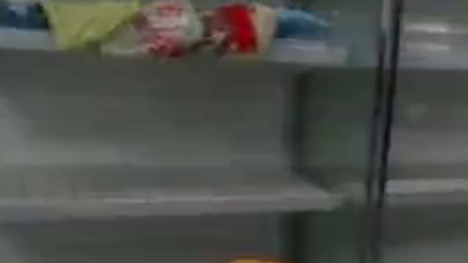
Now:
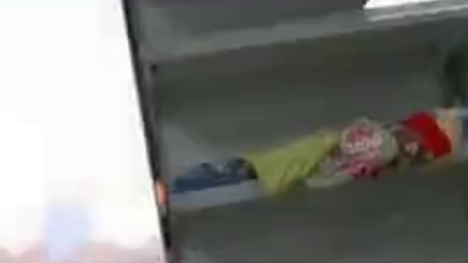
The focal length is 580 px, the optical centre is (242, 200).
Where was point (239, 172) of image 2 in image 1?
[35, 18]
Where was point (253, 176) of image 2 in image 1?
[46, 26]
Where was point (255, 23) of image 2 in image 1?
out of view
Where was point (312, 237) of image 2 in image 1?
[121, 105]
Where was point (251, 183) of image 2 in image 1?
[44, 33]
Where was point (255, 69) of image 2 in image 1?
out of view
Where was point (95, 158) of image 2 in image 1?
out of view
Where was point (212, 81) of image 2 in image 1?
out of view
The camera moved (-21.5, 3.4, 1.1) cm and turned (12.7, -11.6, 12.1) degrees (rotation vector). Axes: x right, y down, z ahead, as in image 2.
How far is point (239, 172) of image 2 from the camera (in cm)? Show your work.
In image 1: (35, 18)
Lens distortion: small
Without the rotation = (35, 18) rotated by (-12.7, 11.6, -12.1) degrees = (147, 188)
Disparity in x = 147 - 239 = -92 px
Pixels from centre = 147 - 242 = -95 px
Depth = (focal length * move right - pixels from centre * move ahead) / disparity = (580 * (-21.5) - (-95) * 1.1) / (-92) = (-12470 - (-104.5)) / (-92) = -12365.5 / (-92) = 134.4 cm
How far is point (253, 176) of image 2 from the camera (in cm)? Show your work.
In image 1: (46, 26)
Lens distortion: small
Without the rotation = (46, 26) rotated by (-12.7, 11.6, -12.1) degrees = (158, 193)
Disparity in x = 158 - 253 = -95 px
Pixels from centre = 158 - 242 = -84 px
Depth = (focal length * move right - pixels from centre * move ahead) / disparity = (580 * (-21.5) - (-84) * 1.1) / (-95) = (-12470 - (-92.4)) / (-95) = -12377.6 / (-95) = 130.3 cm
